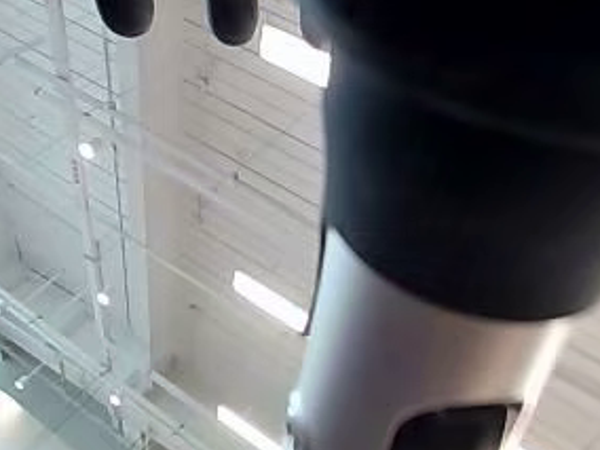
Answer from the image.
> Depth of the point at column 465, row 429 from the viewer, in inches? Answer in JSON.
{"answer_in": 4.4}
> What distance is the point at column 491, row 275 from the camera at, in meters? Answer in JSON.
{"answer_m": 0.063}
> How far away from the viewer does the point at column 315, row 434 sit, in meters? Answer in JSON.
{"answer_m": 0.111}
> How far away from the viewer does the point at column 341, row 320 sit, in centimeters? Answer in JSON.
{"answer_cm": 7.6}
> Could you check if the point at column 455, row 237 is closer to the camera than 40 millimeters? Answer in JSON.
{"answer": false}
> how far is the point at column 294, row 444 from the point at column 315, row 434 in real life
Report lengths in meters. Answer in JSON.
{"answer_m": 0.013}
